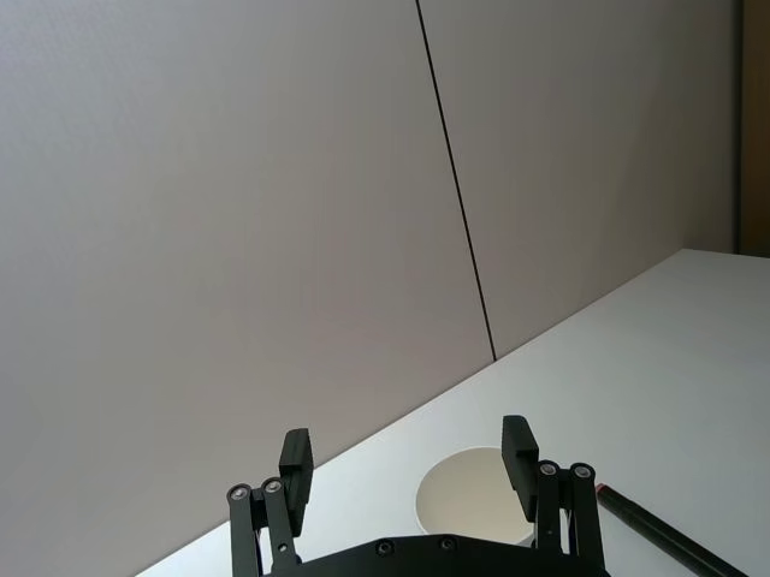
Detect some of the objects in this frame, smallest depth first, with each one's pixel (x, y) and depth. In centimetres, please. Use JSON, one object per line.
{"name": "white bowl", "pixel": [469, 493], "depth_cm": 33.6}
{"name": "black marker", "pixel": [606, 494], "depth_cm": 38.5}

